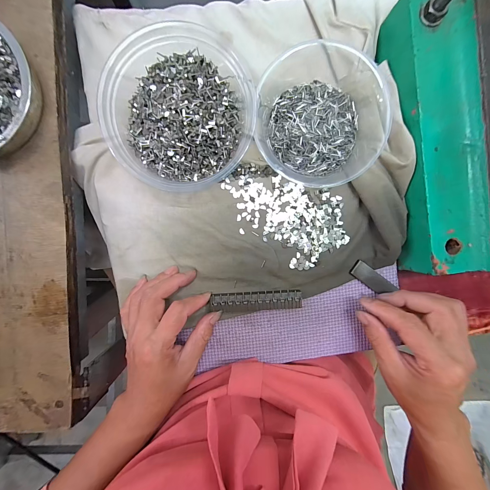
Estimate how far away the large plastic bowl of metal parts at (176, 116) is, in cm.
22.1
